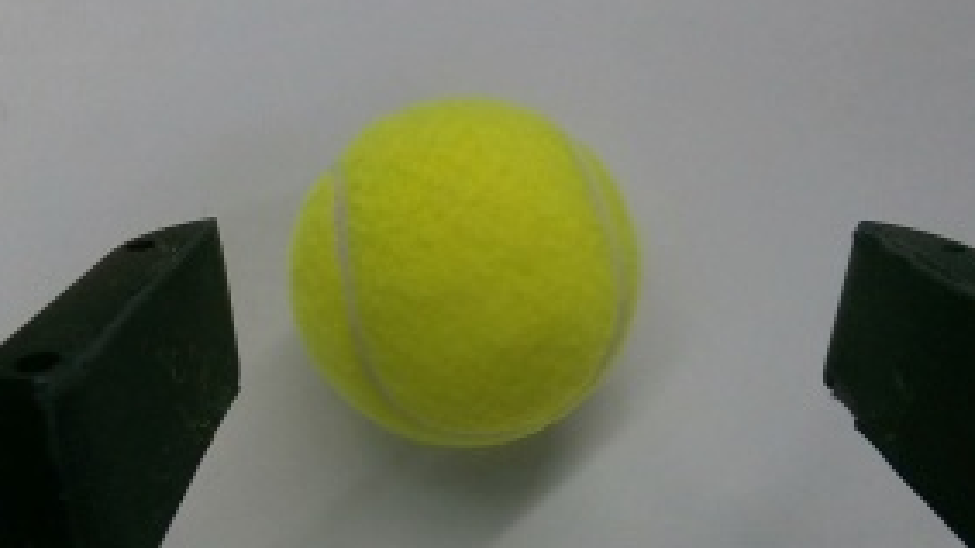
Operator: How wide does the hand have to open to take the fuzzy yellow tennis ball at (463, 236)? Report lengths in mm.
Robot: Approximately 61 mm.
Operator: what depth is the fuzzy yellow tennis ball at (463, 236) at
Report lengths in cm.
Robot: The fuzzy yellow tennis ball at (463, 236) sits about 11.7 cm away.
